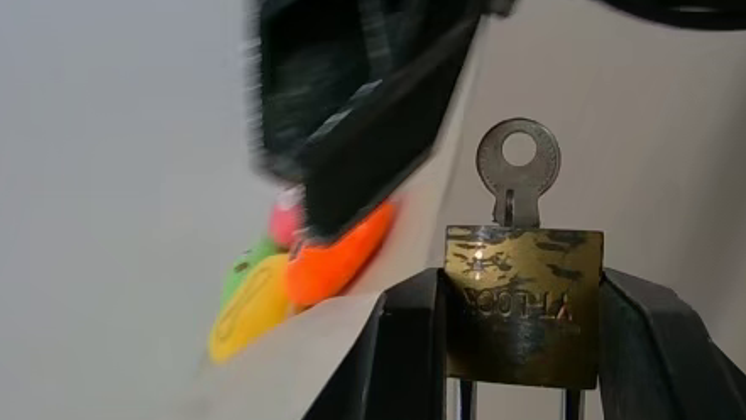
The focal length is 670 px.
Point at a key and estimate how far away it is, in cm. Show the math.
Location: (518, 173)
Endpoints: (518, 117), (518, 227)
Apparent size = 227 - 117 = 110 px
Physical size ≈ 1.6 cm
Depth = focal length × physical size / apparent size = 670 × 1.6 / 110 = 9.7 cm
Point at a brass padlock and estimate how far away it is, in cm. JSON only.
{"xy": [523, 312], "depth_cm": 9.4}
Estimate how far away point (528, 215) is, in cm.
9.9
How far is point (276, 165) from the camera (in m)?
0.075
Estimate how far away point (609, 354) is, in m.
0.089
